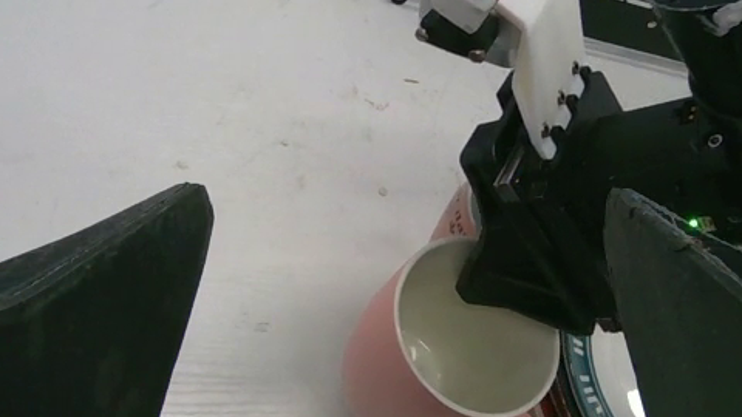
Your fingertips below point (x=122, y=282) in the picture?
No.
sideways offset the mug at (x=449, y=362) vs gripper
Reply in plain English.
To be in line with the mug at (x=449, y=362), the fingertips should slide 1.4 centimeters right.
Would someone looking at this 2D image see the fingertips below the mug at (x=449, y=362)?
No.
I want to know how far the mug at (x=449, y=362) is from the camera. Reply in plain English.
The range from the camera to the mug at (x=449, y=362) is 32.6 centimeters.
